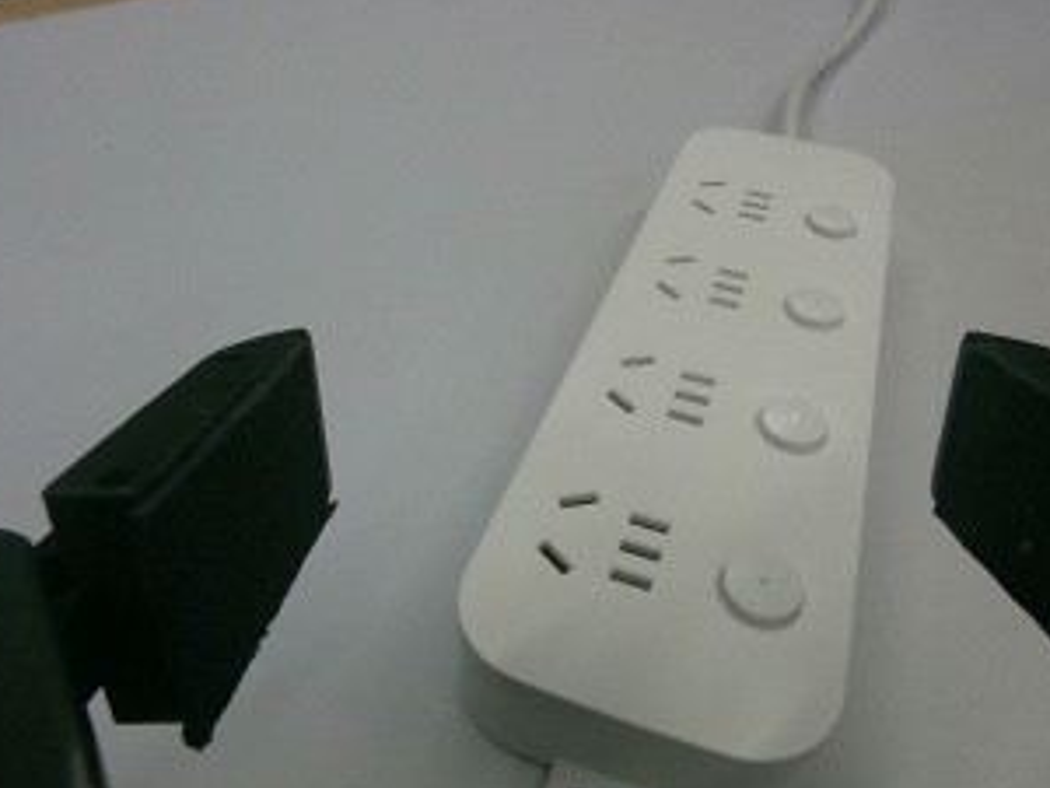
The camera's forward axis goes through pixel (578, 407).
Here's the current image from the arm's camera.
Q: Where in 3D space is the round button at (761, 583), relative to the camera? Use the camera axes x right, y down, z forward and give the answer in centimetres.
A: (3.4, 3.2, 14.0)
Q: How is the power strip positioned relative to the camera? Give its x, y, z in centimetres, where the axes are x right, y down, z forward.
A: (1.4, 3.4, 14.1)
